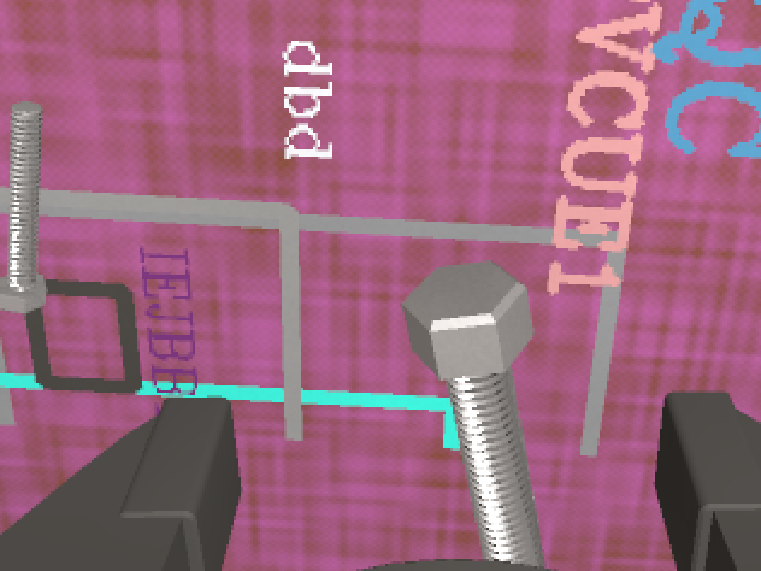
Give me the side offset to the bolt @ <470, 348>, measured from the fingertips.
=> 0.3 cm to the right
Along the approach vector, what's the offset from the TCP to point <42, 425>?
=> 0.9 cm
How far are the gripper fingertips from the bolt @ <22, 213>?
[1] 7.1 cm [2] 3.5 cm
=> [1]
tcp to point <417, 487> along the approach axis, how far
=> 0.7 cm
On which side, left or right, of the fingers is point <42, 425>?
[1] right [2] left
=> [2]
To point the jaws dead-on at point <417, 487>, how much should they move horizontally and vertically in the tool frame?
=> 0.5 cm to the left; 1.6 cm down
